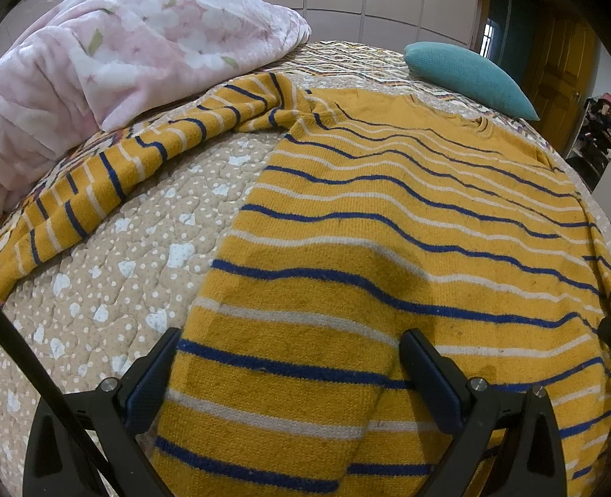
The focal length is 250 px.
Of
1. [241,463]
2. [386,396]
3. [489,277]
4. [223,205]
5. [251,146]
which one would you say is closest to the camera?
[241,463]

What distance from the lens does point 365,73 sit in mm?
475

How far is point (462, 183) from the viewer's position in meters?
0.177

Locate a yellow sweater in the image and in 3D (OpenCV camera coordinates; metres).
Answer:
[379,236], at (0.036, -0.006, 0.119)

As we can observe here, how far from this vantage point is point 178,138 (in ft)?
0.546

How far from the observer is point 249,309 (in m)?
0.099

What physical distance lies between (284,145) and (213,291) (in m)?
0.131

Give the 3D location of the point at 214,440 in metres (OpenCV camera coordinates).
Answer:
(-0.031, 0.067, 0.064)

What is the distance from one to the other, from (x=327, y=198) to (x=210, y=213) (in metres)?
0.073

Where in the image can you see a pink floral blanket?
(114, 65)

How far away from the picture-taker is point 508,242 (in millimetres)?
136

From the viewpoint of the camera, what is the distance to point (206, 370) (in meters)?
0.082

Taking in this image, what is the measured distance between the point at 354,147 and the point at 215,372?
0.602 feet

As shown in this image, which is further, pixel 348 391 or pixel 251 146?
pixel 251 146

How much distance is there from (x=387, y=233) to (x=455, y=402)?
8.6cm

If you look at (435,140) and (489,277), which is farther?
(435,140)

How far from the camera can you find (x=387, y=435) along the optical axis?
75mm

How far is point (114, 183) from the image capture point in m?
0.136

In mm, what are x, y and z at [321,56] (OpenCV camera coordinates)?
(58, -615, 631)
